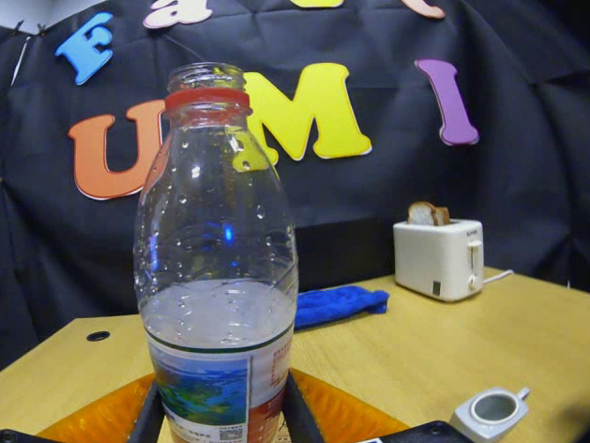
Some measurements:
the spot at column 336, row 389 camera range = 4 inches
the spot at column 321, row 116 to the spot at column 452, row 369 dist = 24 inches
more distant of the spot at column 300, row 366 / the spot at column 338, row 333 = the spot at column 338, row 333
nearest to cam (the spot at column 452, row 369|the spot at column 367, row 129) = the spot at column 452, row 369
the spot at column 199, row 346 z distance from camera = 3 inches
viewer distance to the spot at column 321, row 116 = 26 inches
